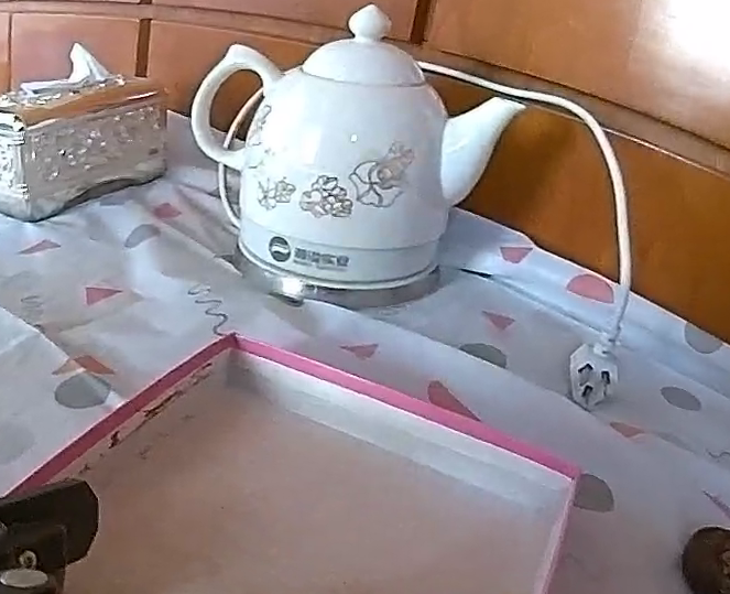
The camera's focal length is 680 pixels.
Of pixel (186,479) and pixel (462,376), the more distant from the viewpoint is pixel (462,376).
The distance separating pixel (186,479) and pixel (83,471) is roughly 4.7 cm.
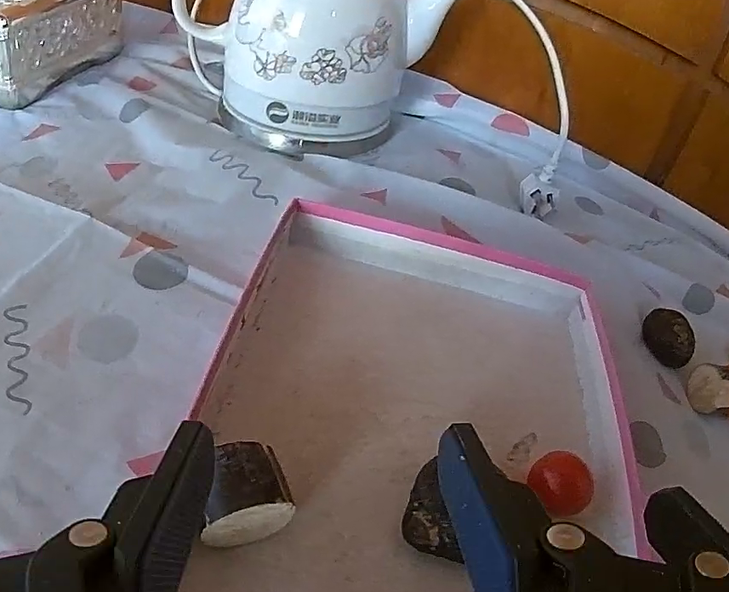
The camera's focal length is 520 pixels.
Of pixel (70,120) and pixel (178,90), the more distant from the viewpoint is pixel (178,90).
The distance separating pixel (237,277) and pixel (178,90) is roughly 25.7 cm.
